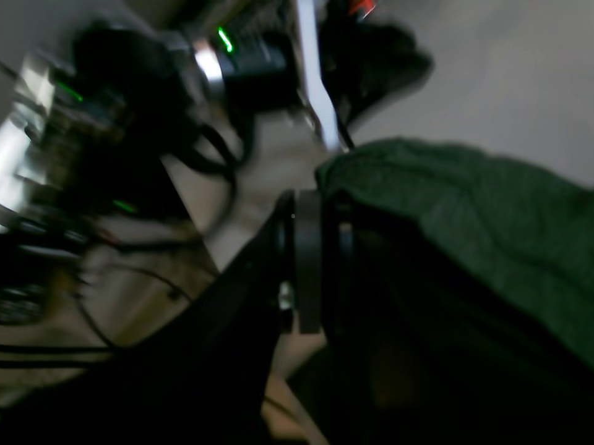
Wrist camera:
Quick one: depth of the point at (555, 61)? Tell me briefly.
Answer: The estimated depth of the point at (555, 61) from the camera is 269 millimeters.
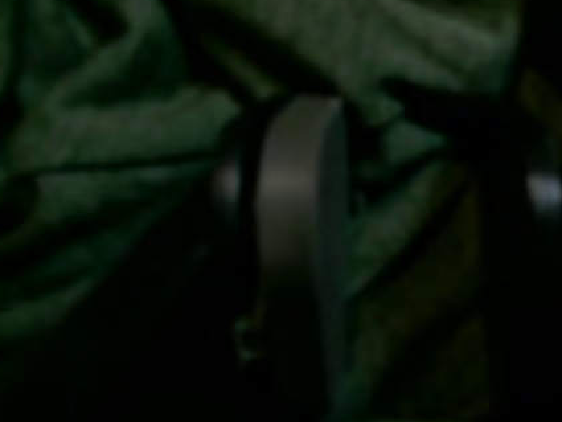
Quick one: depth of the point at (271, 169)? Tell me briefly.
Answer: The estimated depth of the point at (271, 169) from the camera is 88 millimeters.
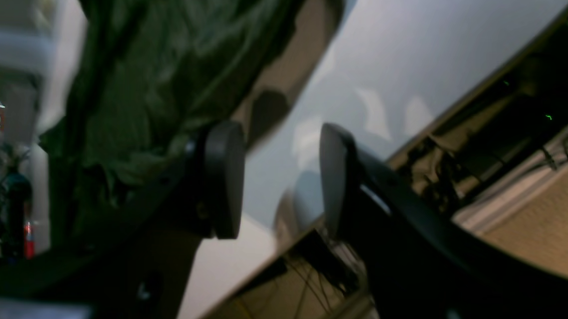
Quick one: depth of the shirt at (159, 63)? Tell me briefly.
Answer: The estimated depth of the shirt at (159, 63) from the camera is 217 millimeters.
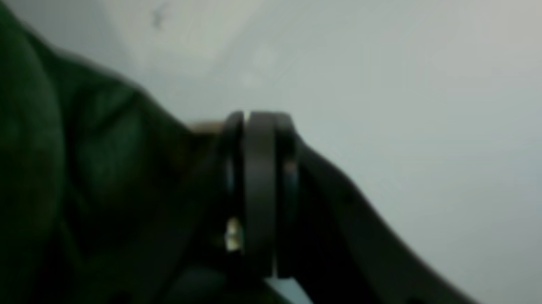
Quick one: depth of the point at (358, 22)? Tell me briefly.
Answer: The estimated depth of the point at (358, 22) from the camera is 120 millimeters.
